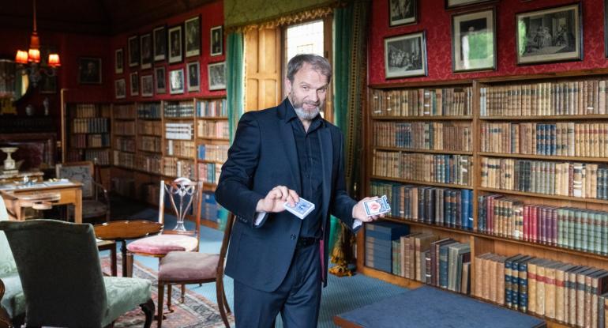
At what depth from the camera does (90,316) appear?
126 inches

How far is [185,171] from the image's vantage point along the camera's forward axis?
9.07m

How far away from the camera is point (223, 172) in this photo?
228cm

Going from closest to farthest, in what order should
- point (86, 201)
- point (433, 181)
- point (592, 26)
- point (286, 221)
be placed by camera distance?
point (286, 221)
point (592, 26)
point (433, 181)
point (86, 201)

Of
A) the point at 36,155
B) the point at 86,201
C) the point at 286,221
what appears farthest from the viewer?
the point at 36,155

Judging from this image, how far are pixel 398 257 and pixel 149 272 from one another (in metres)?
2.60

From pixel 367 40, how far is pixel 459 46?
113 cm

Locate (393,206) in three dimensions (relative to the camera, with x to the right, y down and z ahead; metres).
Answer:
(0.89, 0.42, 5.56)

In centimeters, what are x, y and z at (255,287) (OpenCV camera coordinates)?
(-19, 49, 224)

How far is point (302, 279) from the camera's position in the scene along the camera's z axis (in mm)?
2318

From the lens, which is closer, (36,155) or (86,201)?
(86,201)

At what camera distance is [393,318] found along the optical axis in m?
2.75

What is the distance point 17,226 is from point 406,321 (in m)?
2.12

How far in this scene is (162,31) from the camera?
973 centimetres

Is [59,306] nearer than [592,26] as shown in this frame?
Yes

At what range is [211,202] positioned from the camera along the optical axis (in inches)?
332

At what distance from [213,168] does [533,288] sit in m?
5.19

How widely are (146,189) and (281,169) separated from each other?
8553 millimetres

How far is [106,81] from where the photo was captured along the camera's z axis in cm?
1188

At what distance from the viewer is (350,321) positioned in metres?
2.72

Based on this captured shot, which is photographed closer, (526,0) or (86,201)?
(526,0)

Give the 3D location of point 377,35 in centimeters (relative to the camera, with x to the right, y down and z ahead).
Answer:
(76, -131, 575)

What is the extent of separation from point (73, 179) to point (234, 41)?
9.76ft
